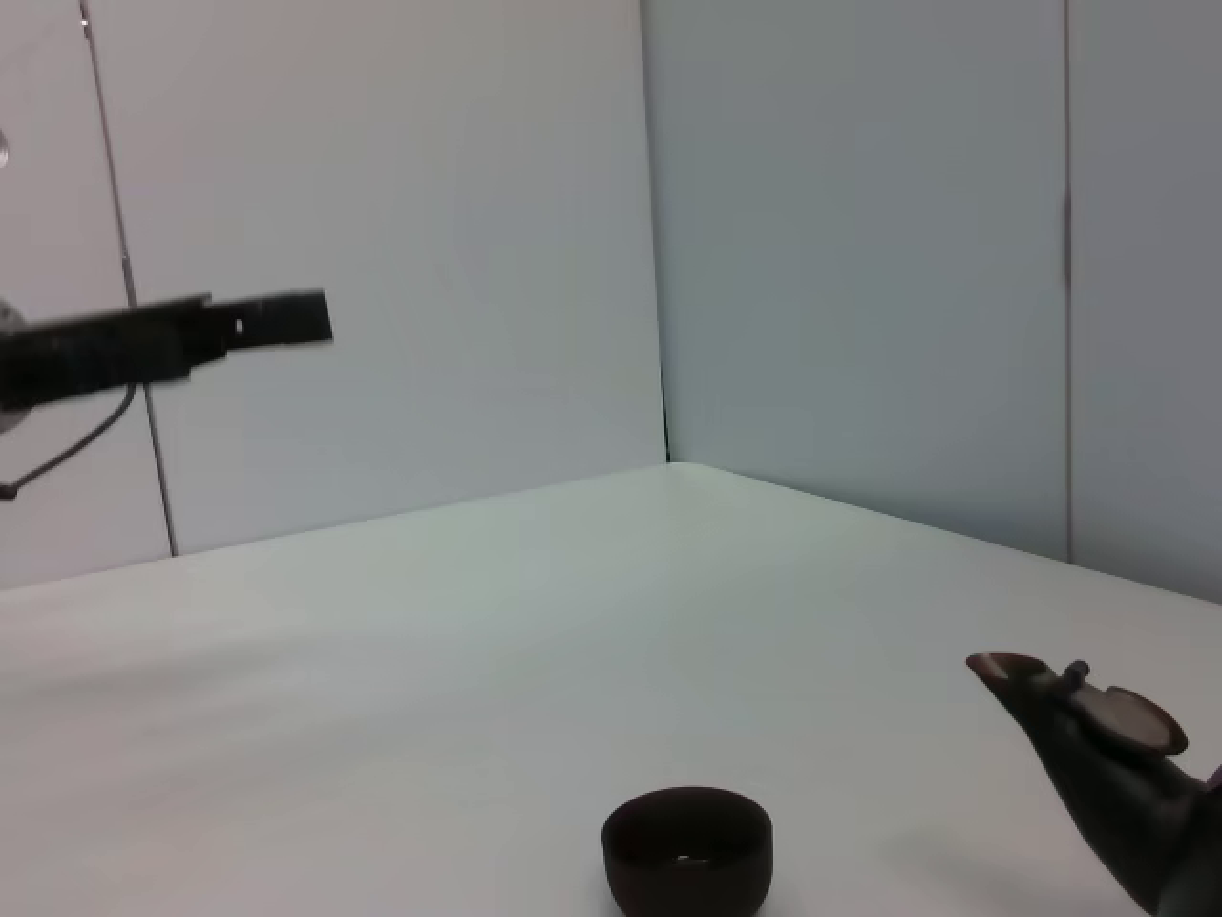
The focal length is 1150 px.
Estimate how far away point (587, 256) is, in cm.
91.9
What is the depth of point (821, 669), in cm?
52.8
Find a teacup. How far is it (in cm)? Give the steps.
Location: (690, 853)
Edge pixels: (604, 852), (772, 852)
Span in the image = 772 - 604 = 168 px
True span ≈ 5.0 cm
Distance = focal length · true span / span in the image = 1150 · 5.0 / 168 = 34.2 cm
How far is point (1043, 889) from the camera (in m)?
0.353
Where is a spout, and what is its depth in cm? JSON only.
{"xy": [1075, 709], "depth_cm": 27.2}
